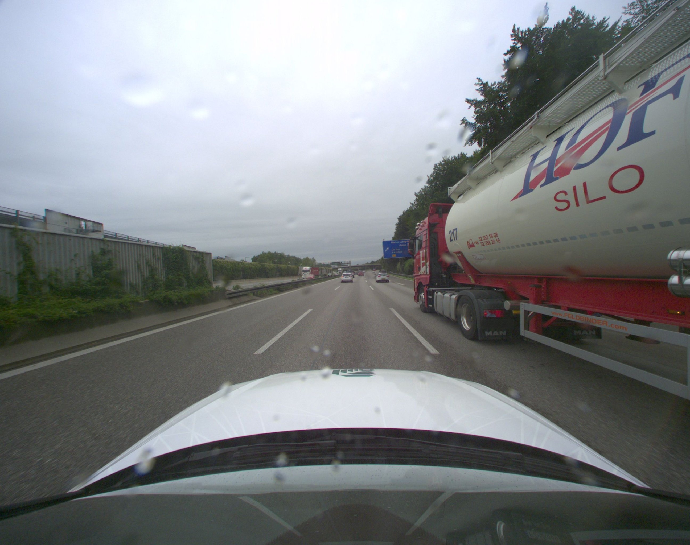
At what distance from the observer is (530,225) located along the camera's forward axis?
3.75 metres

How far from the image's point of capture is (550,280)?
159 inches

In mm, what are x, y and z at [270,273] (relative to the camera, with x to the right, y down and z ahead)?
(-23654, 771, 76782)

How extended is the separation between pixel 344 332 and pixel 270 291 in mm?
13613

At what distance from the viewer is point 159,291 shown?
8.35 m

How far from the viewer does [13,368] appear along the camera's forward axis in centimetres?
439

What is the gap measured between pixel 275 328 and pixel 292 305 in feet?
16.6

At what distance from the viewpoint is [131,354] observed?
196 inches

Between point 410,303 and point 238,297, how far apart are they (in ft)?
29.0

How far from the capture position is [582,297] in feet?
10.7

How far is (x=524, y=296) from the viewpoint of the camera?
4696mm

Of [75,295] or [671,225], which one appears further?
[75,295]

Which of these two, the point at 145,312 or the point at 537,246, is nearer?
the point at 537,246

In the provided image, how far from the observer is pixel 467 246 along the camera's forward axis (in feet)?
19.2

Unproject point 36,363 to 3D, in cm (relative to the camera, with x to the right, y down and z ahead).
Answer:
(-547, 160, 451)

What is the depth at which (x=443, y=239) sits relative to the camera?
813 cm

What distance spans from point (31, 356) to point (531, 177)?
9013 mm

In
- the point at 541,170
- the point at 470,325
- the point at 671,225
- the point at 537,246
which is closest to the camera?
the point at 671,225

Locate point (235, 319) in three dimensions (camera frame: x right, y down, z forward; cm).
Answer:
(-386, 161, 872)

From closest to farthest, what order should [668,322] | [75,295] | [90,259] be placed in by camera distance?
[668,322] → [75,295] → [90,259]

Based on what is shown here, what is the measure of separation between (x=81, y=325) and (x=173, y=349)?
2509mm

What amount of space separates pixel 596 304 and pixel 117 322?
387 inches

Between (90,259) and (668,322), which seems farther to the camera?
(90,259)
